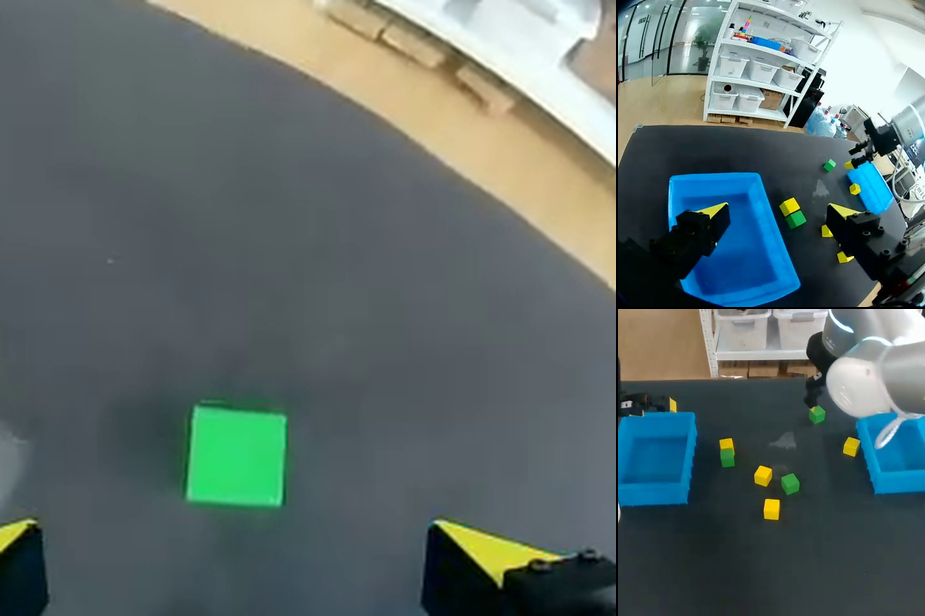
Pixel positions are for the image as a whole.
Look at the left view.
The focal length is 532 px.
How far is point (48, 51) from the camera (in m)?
0.24
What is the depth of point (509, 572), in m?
0.08
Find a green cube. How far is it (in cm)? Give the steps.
Location: (238, 454)
Edges: (233, 507), (240, 409)
Size in pixels = √((240 − 233)² + (507 − 409)²) = 98 px
Actual size ≈ 3.0 cm
Distance = focal length × actual size / size in pixels = 532 × 3.0 / 98 = 16.3 cm
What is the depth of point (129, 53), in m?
0.24
